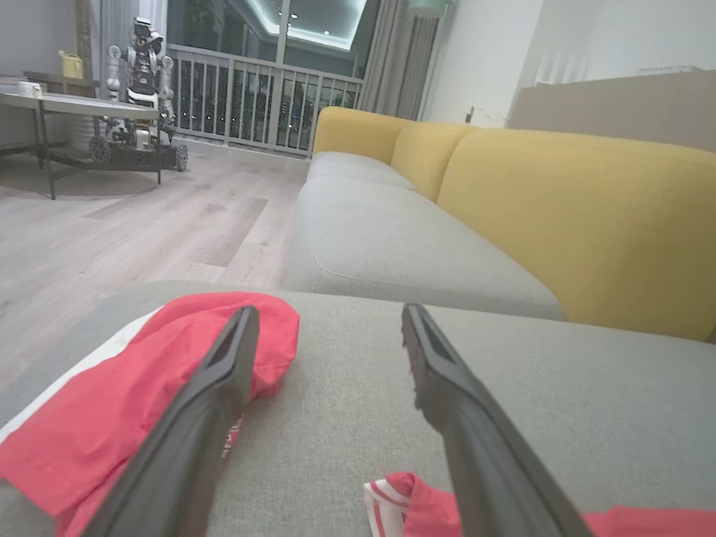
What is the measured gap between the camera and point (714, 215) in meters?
0.69

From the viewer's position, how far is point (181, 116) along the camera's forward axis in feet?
12.26

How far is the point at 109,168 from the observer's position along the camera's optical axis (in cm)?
221.6

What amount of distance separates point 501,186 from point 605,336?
2.484 feet

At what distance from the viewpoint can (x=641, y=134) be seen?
3.593 feet

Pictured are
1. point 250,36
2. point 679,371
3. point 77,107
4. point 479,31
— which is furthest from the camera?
point 250,36

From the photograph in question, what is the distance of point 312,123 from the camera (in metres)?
3.82

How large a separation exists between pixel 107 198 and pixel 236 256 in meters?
0.96

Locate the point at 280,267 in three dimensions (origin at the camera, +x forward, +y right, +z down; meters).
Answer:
(1.466, -0.315, -0.005)

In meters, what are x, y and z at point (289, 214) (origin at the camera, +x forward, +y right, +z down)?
(2.222, -0.415, -0.330)

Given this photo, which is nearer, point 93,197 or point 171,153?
point 93,197

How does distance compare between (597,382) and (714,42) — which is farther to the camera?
(714,42)

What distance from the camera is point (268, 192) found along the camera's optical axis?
2672mm

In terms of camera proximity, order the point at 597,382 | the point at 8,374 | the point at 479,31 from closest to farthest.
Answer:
the point at 597,382
the point at 8,374
the point at 479,31

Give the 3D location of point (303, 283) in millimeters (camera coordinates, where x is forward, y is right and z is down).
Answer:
(709, -105, 30)

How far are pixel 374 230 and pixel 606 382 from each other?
1.867 feet

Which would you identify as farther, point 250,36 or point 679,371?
point 250,36

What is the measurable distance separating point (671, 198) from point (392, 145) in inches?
90.97

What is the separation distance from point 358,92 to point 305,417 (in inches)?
154.83

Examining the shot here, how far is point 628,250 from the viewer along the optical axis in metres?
0.72

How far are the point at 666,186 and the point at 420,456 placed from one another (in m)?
0.72

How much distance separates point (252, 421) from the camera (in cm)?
26.6

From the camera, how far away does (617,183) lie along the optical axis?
2.524 ft
